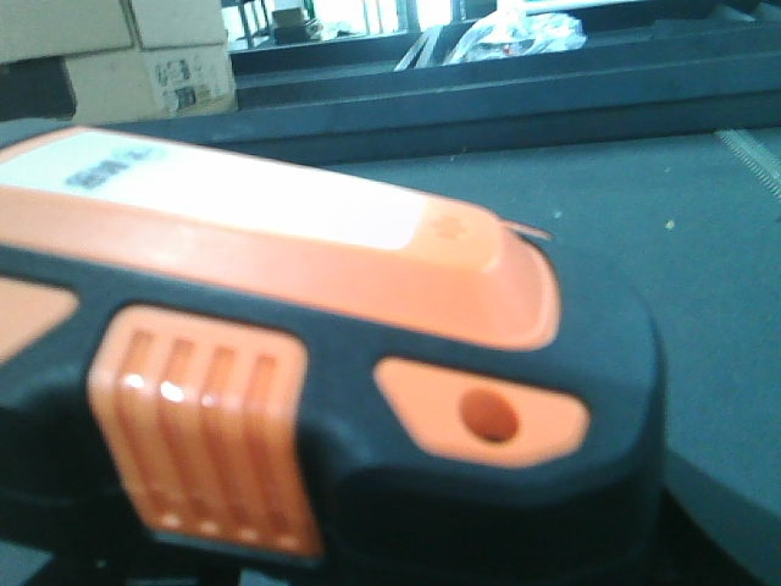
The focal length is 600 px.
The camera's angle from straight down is 57°.
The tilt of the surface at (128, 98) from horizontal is 86°.
